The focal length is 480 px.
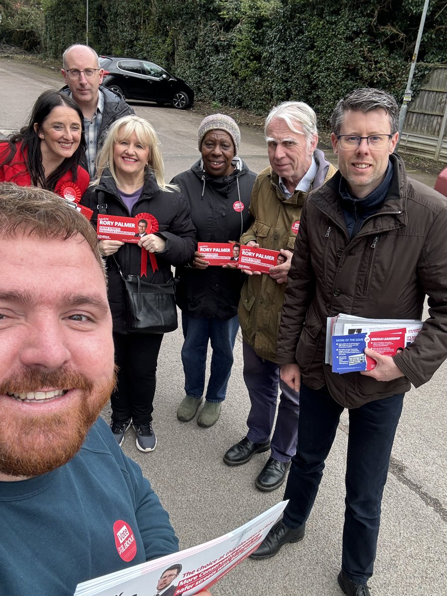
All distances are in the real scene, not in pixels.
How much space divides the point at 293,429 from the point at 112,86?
16.8 m

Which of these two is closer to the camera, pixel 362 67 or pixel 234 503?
pixel 234 503

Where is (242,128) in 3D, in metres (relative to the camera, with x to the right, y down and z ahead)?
(0.62, -5.61, 15.98)

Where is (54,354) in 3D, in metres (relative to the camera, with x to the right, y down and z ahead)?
(-0.34, 0.11, 0.97)

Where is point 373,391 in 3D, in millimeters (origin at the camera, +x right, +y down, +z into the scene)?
(639, 400, 2057)

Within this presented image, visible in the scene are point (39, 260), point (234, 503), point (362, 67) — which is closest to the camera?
point (39, 260)

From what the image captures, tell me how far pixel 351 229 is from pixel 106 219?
1.43 meters

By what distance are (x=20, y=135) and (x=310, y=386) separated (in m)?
2.54

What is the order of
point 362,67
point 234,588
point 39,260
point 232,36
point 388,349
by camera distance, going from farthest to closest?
point 232,36 → point 362,67 → point 234,588 → point 388,349 → point 39,260

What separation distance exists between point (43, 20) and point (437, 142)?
33.1 meters

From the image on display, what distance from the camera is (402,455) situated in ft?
10.7

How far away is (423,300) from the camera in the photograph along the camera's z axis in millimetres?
2129

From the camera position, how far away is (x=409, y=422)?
3600mm

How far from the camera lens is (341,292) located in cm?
204

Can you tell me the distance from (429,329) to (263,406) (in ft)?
4.75

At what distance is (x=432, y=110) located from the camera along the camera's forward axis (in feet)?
42.5

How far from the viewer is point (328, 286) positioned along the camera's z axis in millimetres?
2107

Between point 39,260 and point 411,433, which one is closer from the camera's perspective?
point 39,260

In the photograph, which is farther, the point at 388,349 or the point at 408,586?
the point at 408,586

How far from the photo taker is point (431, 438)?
3.42 meters

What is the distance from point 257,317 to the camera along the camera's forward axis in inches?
113

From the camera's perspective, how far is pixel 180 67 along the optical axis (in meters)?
21.3

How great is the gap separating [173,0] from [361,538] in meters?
23.7
